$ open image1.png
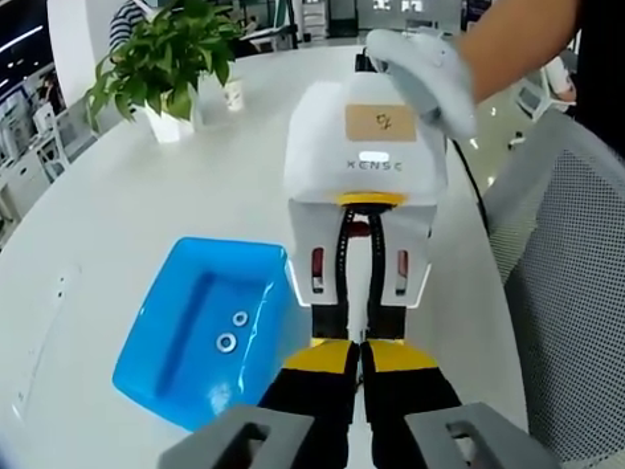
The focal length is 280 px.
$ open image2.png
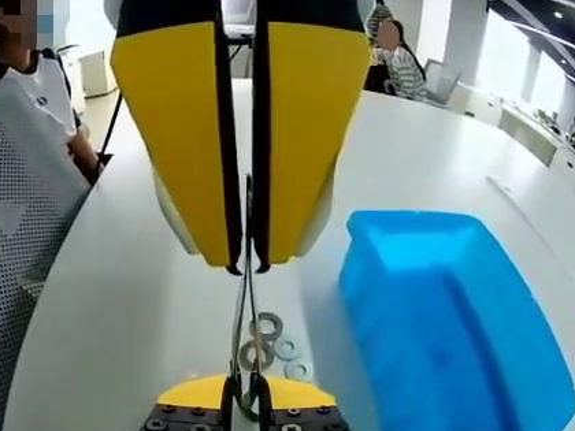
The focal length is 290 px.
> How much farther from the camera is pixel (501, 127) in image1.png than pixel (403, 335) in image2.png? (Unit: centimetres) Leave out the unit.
191.5
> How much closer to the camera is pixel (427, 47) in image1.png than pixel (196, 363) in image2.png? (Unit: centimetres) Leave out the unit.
5.2
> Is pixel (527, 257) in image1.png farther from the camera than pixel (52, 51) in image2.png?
No.
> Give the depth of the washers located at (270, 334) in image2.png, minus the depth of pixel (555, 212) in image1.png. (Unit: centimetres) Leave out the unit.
-4.8
